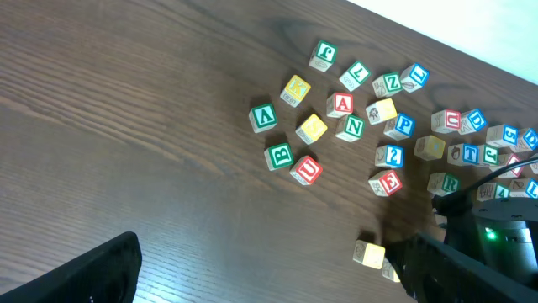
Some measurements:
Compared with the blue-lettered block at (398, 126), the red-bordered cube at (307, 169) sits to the left in the photo.
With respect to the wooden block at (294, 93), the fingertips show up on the left side of the frame.
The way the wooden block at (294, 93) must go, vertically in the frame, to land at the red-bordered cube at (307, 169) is down.
